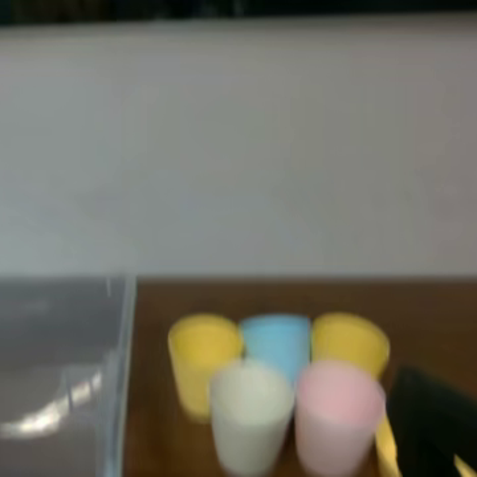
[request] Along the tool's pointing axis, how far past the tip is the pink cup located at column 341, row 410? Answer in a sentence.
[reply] The pink cup located at column 341, row 410 is 21.3 centimetres ahead.
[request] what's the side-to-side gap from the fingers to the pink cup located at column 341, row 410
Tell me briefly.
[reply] Looks like 14.6 centimetres right.
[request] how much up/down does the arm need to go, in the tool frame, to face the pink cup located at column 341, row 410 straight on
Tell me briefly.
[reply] Approximately 22.9 centimetres down.
